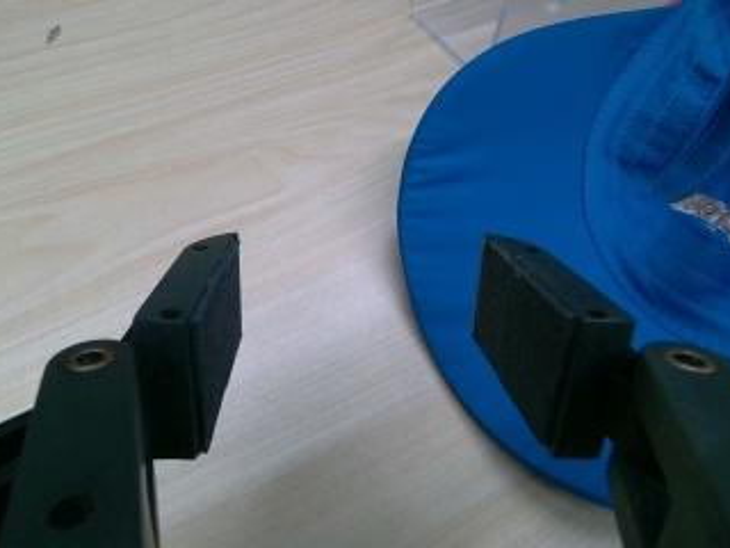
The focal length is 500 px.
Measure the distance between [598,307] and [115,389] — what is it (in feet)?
0.240

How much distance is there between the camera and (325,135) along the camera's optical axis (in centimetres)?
20.7

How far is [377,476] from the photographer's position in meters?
0.136

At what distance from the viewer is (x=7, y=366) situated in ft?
0.472

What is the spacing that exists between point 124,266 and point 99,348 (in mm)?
106

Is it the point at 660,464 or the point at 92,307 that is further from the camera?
the point at 92,307

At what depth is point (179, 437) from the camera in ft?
0.256

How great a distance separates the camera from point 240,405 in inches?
5.65

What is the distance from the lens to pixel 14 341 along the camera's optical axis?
149 millimetres

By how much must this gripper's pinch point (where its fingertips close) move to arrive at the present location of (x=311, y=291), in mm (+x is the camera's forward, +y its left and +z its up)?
(54, 19, -4)

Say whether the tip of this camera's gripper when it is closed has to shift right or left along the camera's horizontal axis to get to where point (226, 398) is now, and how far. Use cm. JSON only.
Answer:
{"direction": "left", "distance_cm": 4.2}

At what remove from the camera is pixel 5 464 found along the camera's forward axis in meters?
0.065

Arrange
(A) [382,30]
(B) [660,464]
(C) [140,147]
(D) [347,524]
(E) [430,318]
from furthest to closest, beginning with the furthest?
(A) [382,30]
(C) [140,147]
(E) [430,318]
(D) [347,524]
(B) [660,464]

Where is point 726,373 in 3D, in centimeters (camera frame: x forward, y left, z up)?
(7.2, -4.9, -1.4)

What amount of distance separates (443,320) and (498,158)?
0.196 ft

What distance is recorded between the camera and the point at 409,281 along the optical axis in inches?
6.37

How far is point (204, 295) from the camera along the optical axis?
0.269 feet

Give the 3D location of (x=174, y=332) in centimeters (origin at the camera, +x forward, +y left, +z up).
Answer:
(7.3, 2.9, -0.9)

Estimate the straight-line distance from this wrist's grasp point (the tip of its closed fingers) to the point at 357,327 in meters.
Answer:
0.051

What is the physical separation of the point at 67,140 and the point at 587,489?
0.732ft

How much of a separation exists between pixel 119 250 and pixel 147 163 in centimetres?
4.3

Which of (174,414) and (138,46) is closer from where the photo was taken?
(174,414)

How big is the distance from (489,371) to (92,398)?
0.116m

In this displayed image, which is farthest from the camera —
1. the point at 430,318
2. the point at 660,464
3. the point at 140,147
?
the point at 140,147

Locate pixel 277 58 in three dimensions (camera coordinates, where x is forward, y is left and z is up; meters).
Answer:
(0.234, 0.042, 0.103)

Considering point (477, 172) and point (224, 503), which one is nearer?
point (224, 503)

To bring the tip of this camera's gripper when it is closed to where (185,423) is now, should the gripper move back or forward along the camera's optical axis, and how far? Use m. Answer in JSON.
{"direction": "back", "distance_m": 0.034}
